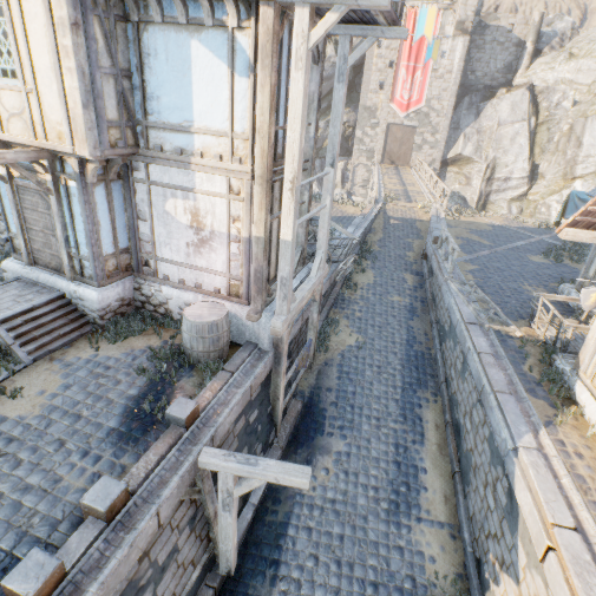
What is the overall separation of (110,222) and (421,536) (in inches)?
391

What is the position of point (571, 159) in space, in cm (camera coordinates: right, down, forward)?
(2316, -1169, 3049)

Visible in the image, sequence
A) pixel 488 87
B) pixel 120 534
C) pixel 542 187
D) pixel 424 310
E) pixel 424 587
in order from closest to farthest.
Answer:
pixel 120 534
pixel 424 587
pixel 424 310
pixel 542 187
pixel 488 87

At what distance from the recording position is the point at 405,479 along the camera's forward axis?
9.60m

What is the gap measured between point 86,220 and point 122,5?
4132mm

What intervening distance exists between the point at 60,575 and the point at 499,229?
71.8 feet

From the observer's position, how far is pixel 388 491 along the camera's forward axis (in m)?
9.36

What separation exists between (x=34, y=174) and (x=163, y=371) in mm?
5028

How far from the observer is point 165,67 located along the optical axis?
7088 millimetres

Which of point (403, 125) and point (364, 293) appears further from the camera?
point (403, 125)

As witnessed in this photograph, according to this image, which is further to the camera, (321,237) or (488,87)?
(488,87)

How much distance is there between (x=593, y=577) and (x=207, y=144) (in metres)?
9.10

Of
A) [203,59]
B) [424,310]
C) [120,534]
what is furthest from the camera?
[424,310]

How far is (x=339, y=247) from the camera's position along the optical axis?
1344 centimetres

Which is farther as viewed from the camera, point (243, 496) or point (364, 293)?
point (364, 293)

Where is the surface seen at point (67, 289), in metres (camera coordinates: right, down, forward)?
(-5.35, -0.22, 9.03)

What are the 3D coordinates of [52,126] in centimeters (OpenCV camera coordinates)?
(-467, -329, 726)

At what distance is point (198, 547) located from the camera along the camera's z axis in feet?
23.1

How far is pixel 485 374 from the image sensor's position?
28.2 ft

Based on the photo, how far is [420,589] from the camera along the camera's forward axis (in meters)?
7.75

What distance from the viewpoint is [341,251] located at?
12827mm

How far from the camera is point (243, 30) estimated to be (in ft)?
20.7

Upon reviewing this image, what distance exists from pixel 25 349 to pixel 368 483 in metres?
8.25
